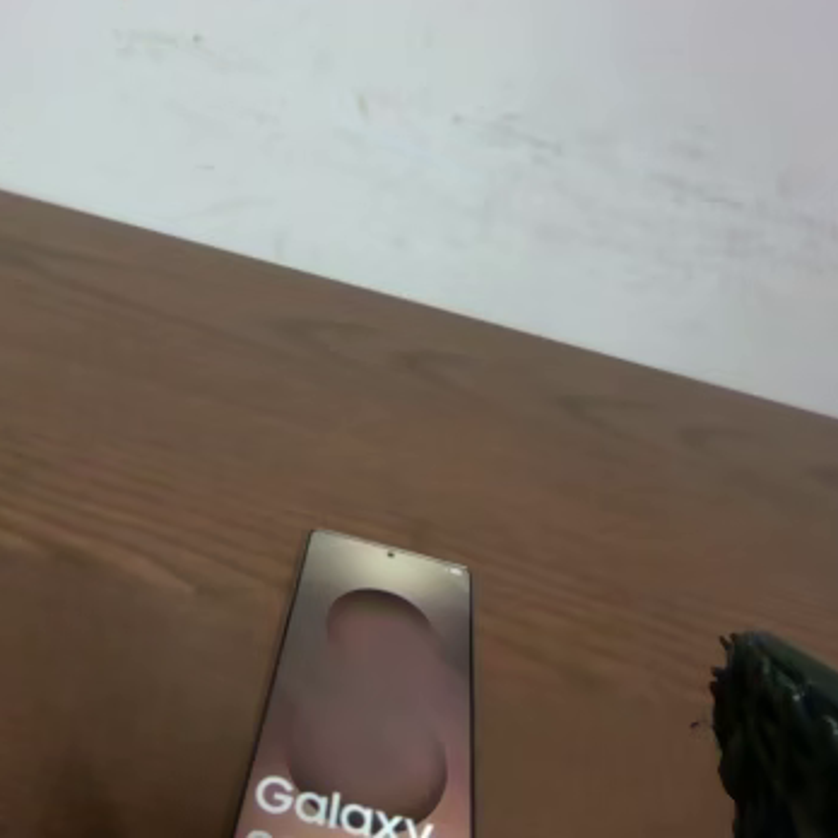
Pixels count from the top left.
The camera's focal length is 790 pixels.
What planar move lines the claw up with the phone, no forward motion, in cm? 1 cm to the right, 15 cm down
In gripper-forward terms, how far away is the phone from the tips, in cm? 12 cm
